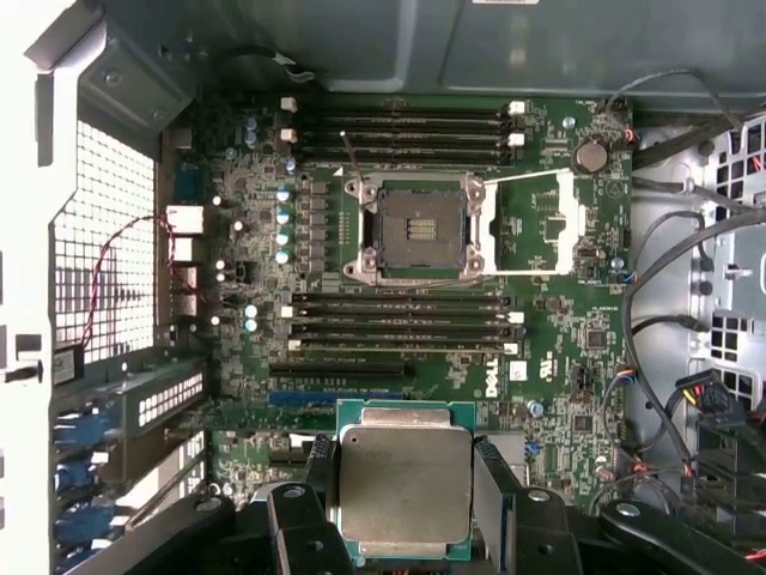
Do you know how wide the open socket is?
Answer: Somewhere near 2.8 in.
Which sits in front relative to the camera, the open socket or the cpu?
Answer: Pretty sure it's the cpu.
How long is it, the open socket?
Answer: I'd say 5.5 in.
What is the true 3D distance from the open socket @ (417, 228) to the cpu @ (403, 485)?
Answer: It's about 7.9 in.
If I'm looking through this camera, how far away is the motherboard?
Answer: Roughly 12.8 in from the viewpoint.
